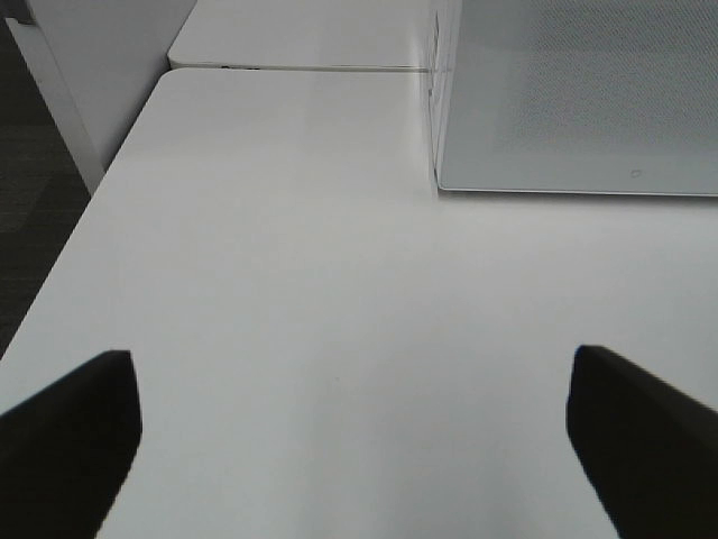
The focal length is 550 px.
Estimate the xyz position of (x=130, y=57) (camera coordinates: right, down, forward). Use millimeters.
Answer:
(-259, -214, 640)

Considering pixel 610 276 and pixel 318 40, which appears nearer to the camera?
pixel 610 276

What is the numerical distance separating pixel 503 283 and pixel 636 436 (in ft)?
1.147

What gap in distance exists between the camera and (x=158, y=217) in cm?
51.5

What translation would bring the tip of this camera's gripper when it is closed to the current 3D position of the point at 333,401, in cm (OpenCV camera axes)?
(-1.6, 7.5, 26.0)

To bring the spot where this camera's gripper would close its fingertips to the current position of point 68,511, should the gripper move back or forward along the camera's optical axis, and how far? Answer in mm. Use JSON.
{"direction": "back", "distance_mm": 27}

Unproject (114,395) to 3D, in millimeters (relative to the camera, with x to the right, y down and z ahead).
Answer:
(-47, 29, 108)

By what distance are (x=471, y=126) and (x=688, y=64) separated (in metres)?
0.154

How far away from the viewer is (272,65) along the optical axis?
2.261 feet

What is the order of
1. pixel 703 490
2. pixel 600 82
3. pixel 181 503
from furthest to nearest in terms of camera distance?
pixel 600 82, pixel 181 503, pixel 703 490

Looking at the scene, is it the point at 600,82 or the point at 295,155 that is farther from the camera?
the point at 295,155

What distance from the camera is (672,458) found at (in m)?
0.087

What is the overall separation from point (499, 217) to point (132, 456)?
417 mm

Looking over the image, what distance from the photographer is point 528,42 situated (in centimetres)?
39.0

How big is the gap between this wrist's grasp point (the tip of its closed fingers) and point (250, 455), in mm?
268

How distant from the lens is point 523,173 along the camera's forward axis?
0.480 meters

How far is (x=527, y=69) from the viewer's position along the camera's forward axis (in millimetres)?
405

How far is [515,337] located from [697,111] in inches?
8.66

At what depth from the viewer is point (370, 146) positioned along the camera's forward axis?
0.571m

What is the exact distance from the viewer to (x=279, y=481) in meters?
0.346

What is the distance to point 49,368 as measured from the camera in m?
0.409

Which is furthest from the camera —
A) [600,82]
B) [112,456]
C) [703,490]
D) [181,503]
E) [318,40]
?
[318,40]

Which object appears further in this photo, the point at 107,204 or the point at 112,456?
the point at 107,204

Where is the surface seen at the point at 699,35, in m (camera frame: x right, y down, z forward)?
(0.233, -0.142, 0.379)

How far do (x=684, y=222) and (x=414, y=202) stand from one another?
0.229 meters

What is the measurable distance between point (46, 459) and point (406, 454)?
29.6cm

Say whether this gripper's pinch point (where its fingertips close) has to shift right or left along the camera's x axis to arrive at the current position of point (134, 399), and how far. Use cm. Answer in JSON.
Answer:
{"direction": "left", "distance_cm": 4.7}
